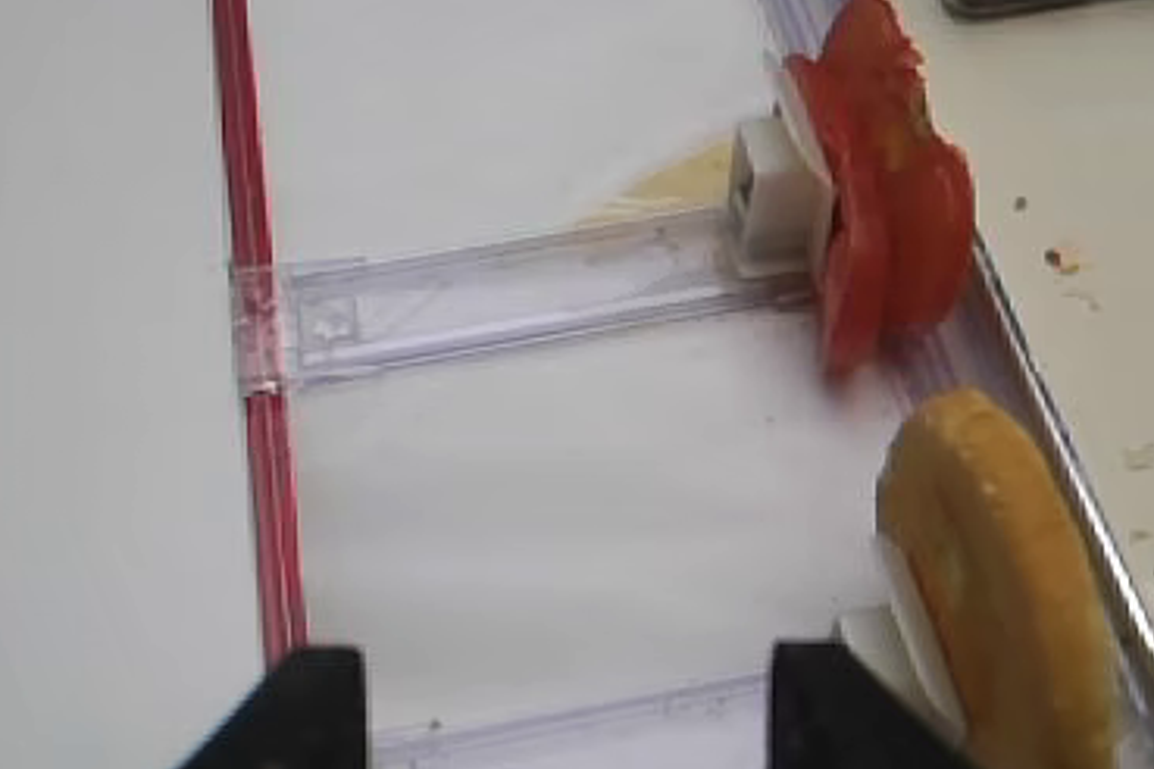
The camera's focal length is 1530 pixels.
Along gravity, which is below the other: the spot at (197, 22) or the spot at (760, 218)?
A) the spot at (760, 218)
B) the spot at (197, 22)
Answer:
B) the spot at (197, 22)
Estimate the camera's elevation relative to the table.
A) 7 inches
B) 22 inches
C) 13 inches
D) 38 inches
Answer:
C) 13 inches
